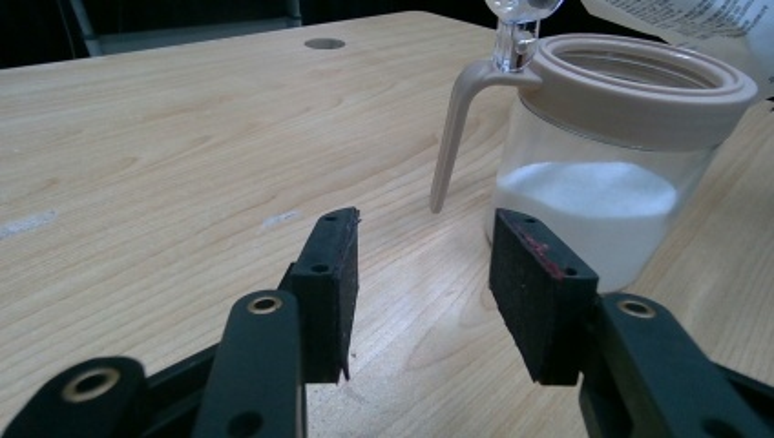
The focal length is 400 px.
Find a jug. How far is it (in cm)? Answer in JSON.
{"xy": [630, 106], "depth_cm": 12.6}
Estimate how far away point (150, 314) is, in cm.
16.2
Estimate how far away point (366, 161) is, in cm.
26.5
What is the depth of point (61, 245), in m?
0.191
